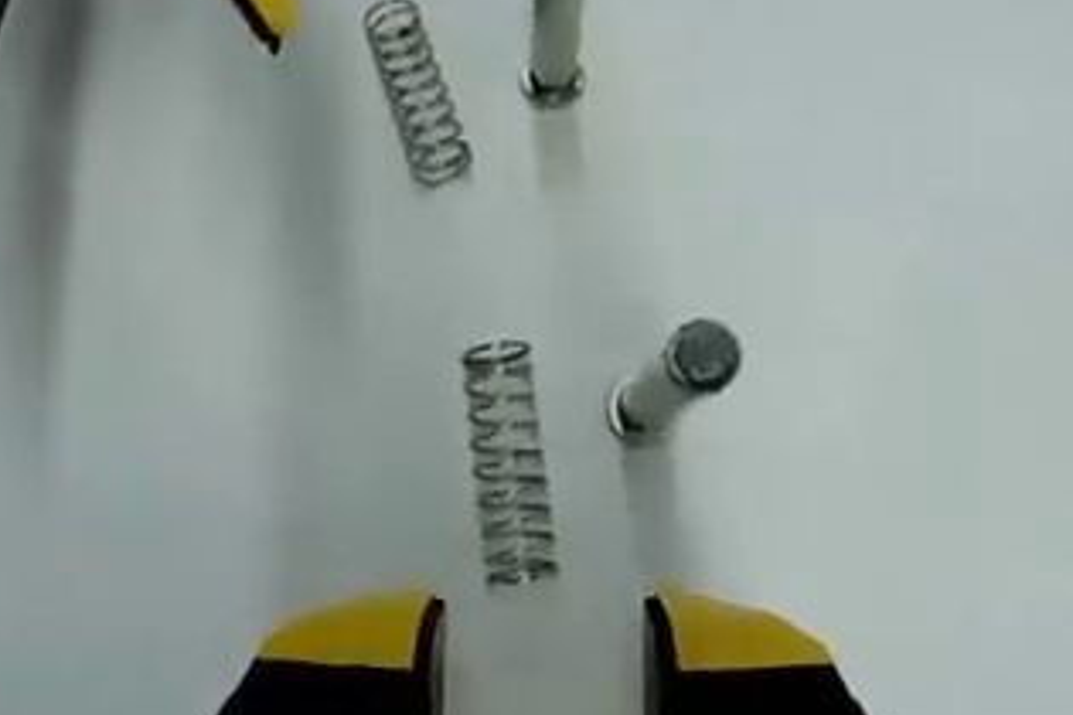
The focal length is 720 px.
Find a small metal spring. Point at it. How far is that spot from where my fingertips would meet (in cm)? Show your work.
Where the fingertips would meet: pixel (538, 621), depth ≈ 12.5 cm
Small metal spring: pixel (509, 468), depth ≈ 15.4 cm
Ahead = object depth − fingertip depth = 15.4 − 12.5 = 2.9 cm
Right of the fingertips ≈ -0.6 cm
Down from the fingertips ≈ -2.3 cm
Total distance = √(ahead² + right² + down²) = √(2.9² + (-0.6)² + (-2.3)²) = 3.7 cm
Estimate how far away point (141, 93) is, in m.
0.188
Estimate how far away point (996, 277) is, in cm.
16.8
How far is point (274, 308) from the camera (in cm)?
16.7
